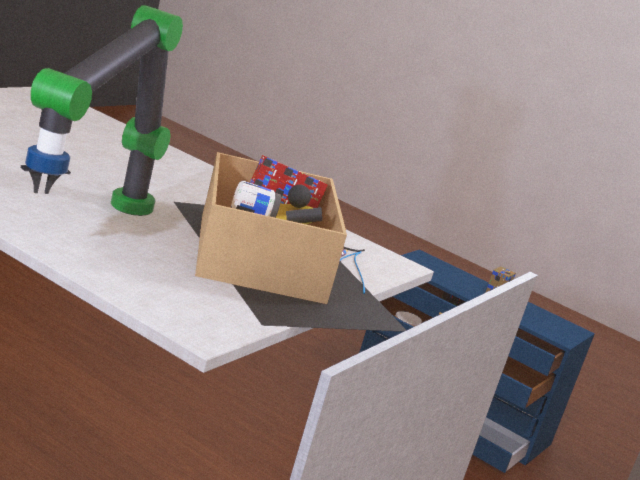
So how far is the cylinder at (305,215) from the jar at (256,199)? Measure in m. Around 0.12 m
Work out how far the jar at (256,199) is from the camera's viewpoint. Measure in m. Around 2.29 m
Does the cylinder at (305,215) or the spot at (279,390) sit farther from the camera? The spot at (279,390)
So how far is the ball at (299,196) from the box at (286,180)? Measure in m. Around 0.08 m
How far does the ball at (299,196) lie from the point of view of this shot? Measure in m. Around 2.41 m
